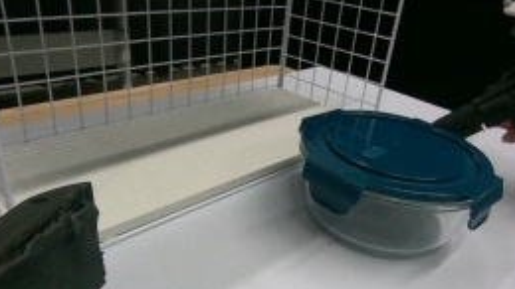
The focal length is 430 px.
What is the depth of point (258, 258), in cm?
30.4
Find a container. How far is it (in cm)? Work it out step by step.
Position in the image: (401, 183)
Opposite edges: (306, 184), (502, 184)
Size in the image = 502 - 306 = 196 px
Actual size: about 14.3 cm
Distance = focal length * actual size / size in the image = 430 * 14.3 / 196 = 31.4 cm
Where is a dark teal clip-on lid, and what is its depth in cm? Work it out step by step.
Position in the image: (381, 153)
Opposite edges: (306, 156), (499, 179)
Size in the image = sqrt((499 - 306)^2 + (179 - 156)^2) = 194 px
Actual size: about 14.5 cm
Distance = focal length * actual size / size in the image = 430 * 14.5 / 194 = 32.1 cm
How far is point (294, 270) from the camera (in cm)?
29.7
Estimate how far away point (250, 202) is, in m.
0.366
